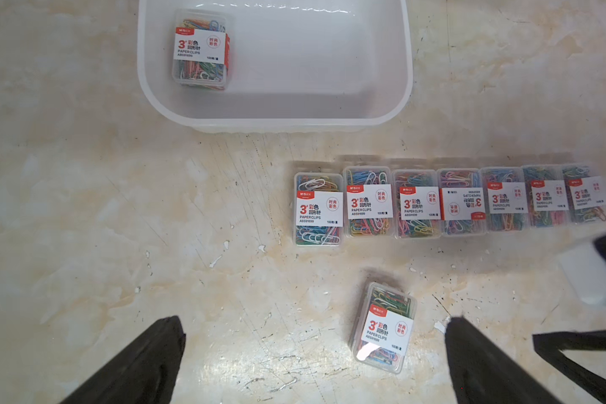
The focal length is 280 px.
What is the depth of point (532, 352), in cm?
31.7
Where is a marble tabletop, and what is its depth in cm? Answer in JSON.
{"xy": [30, 196], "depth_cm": 26.7}
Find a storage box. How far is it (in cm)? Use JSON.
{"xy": [277, 125], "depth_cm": 24.6}
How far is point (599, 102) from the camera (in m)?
0.37
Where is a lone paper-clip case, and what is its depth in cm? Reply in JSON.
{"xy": [384, 328], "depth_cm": 27.4}
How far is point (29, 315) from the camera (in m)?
0.26
